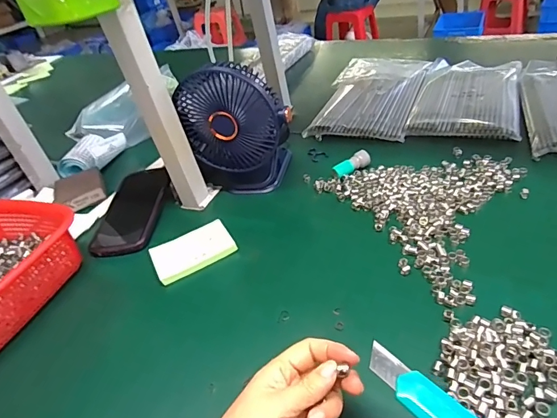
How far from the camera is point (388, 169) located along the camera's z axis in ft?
2.00

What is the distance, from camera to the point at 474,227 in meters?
0.48

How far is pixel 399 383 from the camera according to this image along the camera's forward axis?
0.871ft

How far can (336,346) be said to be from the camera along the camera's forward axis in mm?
314

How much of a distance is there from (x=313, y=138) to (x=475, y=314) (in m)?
0.46

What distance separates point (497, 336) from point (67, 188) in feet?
2.25

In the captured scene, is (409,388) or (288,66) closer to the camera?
(409,388)

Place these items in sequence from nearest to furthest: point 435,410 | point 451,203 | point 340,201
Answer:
point 435,410 → point 451,203 → point 340,201

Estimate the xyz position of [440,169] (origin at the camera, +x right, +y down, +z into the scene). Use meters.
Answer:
(0.240, -0.058, 0.582)

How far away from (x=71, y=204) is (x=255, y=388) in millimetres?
519

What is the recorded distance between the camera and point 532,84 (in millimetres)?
720

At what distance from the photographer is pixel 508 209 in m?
0.50

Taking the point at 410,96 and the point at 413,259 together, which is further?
the point at 410,96

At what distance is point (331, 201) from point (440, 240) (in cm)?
17.3

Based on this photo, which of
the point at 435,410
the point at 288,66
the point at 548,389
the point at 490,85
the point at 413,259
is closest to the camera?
the point at 435,410

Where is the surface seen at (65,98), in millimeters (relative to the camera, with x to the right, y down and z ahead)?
(-796, -422, 1706)

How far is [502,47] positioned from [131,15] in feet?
2.98

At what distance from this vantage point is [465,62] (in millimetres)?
858

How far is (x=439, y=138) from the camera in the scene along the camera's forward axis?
670 mm

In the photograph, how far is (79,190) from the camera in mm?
735

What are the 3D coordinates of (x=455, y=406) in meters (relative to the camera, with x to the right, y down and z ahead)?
(0.112, 0.124, 0.249)

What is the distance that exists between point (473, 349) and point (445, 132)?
1.393ft

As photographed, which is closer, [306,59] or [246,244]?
[246,244]
